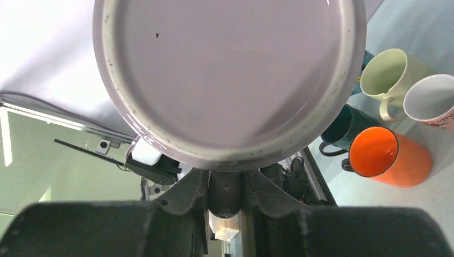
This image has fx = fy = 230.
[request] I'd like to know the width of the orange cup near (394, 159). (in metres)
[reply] Roughly 0.080 metres.
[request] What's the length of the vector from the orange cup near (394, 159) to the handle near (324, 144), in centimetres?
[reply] 17.1 centimetres
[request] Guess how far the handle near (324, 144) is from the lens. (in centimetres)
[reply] Roughly 50.3 centimetres.
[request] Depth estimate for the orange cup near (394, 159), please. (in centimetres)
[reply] Somewhere near 33.5 centimetres.
